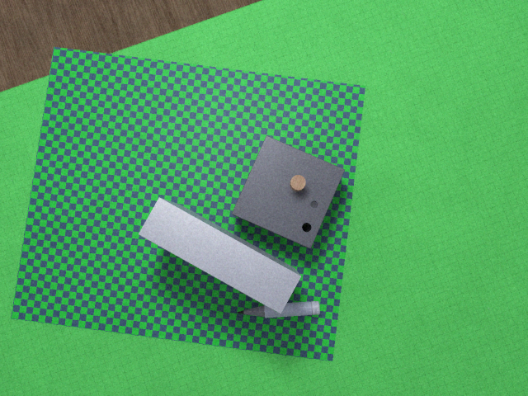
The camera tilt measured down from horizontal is 86°.
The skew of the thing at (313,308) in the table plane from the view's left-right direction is 4°.
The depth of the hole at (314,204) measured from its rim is 0.5 cm.
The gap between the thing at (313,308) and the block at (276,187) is 6.8 cm.
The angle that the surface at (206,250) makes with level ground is 0°.
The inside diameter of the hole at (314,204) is 0.8 cm.
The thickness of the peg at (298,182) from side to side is 1.7 cm.
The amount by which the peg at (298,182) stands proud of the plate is 2.4 cm.
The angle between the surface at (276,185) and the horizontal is 0°.
